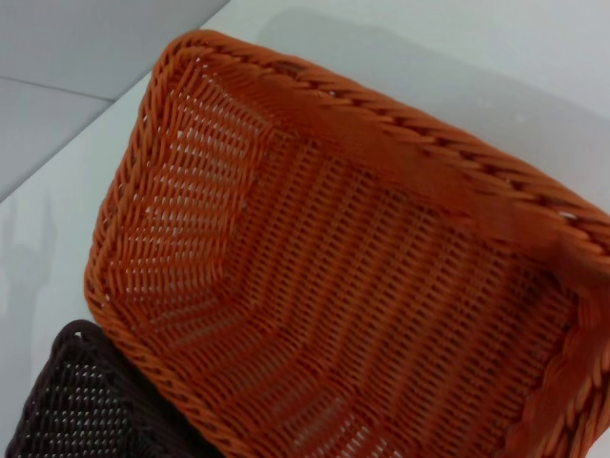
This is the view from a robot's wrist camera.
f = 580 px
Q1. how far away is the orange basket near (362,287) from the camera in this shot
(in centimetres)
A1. 34.8 cm

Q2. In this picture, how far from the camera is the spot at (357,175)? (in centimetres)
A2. 35.2 cm

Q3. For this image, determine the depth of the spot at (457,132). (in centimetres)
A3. 24.0 cm

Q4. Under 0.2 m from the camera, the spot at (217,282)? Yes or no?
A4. No

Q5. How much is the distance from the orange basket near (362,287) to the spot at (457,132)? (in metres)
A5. 0.135 m

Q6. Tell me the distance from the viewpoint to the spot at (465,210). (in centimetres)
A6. 29.2 cm

